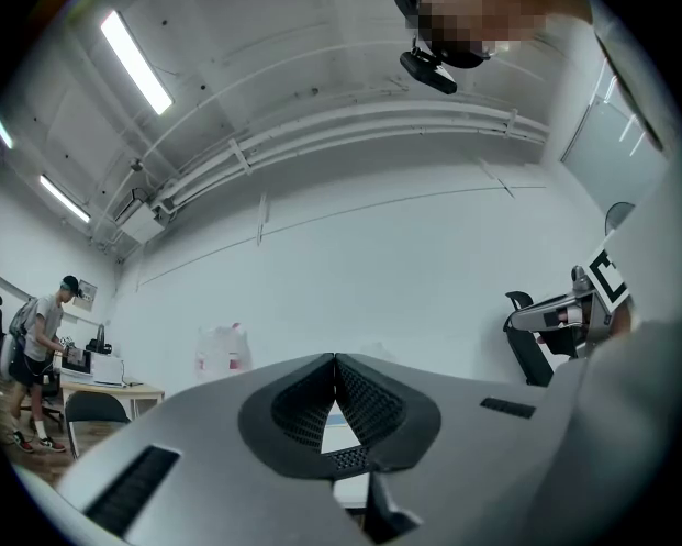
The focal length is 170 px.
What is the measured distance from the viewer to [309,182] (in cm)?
166.1

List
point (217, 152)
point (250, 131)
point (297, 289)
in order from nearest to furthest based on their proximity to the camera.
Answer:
1. point (297, 289)
2. point (250, 131)
3. point (217, 152)

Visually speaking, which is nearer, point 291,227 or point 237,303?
point 237,303

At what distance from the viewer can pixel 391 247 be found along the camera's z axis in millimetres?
1144

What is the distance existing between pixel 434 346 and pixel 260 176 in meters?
2.639

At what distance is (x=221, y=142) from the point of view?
1.386 m

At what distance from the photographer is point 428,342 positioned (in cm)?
85.3

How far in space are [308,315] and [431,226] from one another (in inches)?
43.73

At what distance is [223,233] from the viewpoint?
1.592 meters

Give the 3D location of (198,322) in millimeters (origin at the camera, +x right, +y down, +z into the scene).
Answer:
(-1276, 448, 1182)

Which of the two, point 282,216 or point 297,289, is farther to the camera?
point 282,216

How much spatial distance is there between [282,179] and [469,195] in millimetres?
2026

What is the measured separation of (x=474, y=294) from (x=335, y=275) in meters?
0.941

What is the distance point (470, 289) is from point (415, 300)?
1.280 ft

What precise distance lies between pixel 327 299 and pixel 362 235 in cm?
54.4

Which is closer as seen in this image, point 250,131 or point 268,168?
point 250,131

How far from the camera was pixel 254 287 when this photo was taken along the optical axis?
1216 millimetres

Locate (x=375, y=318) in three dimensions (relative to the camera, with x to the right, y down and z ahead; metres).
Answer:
(0.205, 0.272, 0.970)

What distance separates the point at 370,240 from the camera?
1.201m

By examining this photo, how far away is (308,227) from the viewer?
1361mm

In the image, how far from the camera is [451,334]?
0.841 metres

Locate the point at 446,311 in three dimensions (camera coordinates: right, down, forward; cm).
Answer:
(64.2, 23.6, 90.1)

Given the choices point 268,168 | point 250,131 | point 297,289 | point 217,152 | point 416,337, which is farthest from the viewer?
point 268,168
